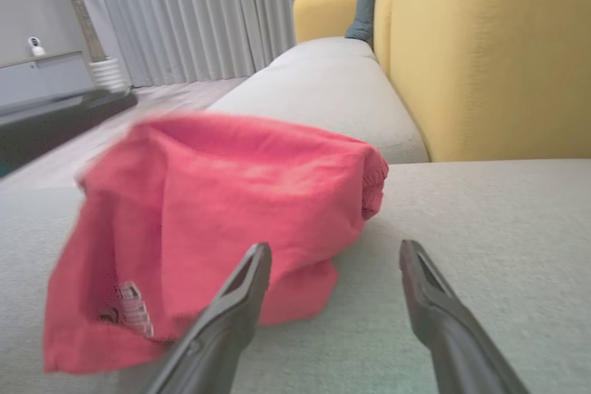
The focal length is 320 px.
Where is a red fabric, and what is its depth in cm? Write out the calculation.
Position in the image: (214, 183)
Opposite edges: (56, 265), (385, 176)
Size in the image = sqrt((385 - 56)**2 + (265 - 176)**2) = 341 px
Actual size ~ 19.1 cm
Distance from the camera = focal length * actual size / size in the image = 320 * 19.1 / 341 = 17.9 cm
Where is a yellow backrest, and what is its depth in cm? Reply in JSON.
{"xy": [528, 53], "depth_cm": 41.6}
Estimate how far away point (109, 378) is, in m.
0.179
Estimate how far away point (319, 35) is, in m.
2.457
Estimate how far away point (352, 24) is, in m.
2.168
